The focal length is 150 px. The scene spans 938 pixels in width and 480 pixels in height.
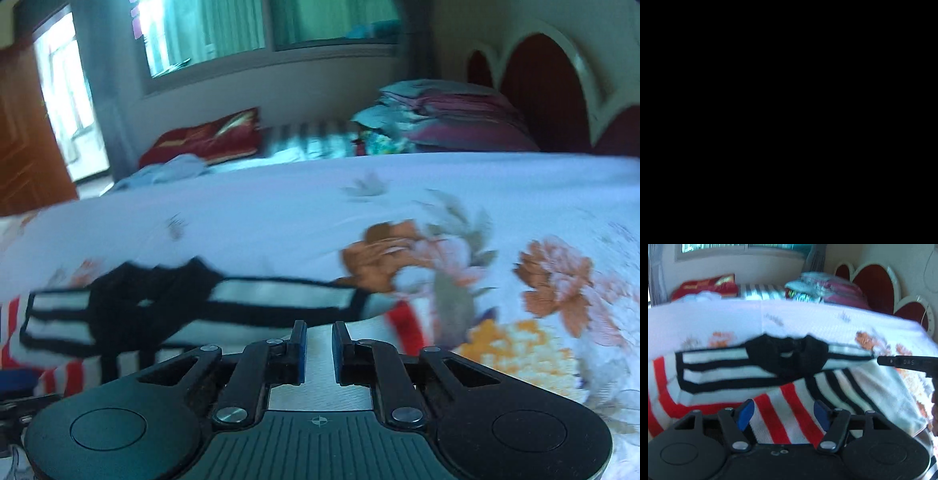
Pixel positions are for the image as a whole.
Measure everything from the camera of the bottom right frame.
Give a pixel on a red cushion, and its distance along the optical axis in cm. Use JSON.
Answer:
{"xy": [708, 285], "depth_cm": 112.2}

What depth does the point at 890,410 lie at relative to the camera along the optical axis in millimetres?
194

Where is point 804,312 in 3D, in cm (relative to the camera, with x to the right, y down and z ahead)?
(3.5, -14.1, 40.7)

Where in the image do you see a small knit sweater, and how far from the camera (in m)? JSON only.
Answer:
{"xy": [724, 372], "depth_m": 0.201}

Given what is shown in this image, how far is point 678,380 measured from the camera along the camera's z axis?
16.4 centimetres

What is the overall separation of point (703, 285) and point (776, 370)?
144.3 centimetres

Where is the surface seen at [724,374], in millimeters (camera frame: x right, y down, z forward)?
(-98, 17, 198)

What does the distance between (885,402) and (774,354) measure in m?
0.205

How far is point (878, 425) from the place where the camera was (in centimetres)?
7.9

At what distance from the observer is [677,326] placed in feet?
0.858

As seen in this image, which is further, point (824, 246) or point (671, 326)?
point (824, 246)

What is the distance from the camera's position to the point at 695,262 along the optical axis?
44.58 inches

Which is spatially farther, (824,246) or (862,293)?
(824,246)

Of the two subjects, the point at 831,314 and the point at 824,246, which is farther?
the point at 824,246

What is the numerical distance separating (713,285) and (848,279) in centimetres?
148.5

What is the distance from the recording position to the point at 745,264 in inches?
54.72

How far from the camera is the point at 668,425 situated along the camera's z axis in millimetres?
119

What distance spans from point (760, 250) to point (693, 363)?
1.759 m

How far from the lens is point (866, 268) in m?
1.202

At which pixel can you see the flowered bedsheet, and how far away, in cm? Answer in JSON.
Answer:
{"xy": [768, 320], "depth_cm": 33.8}
